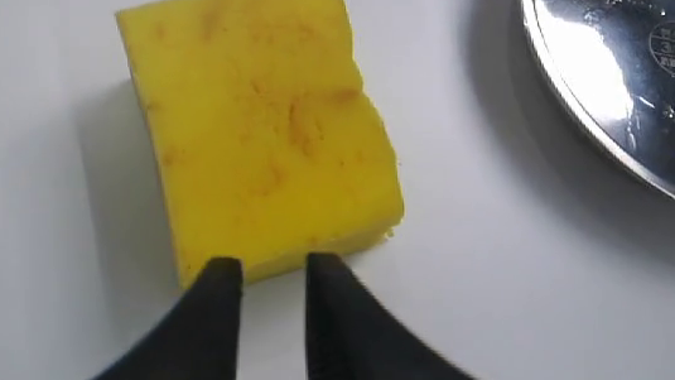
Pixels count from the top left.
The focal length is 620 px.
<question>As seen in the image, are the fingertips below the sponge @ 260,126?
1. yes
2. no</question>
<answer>1. yes</answer>
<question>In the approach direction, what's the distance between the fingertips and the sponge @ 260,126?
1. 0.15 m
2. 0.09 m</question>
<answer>1. 0.15 m</answer>
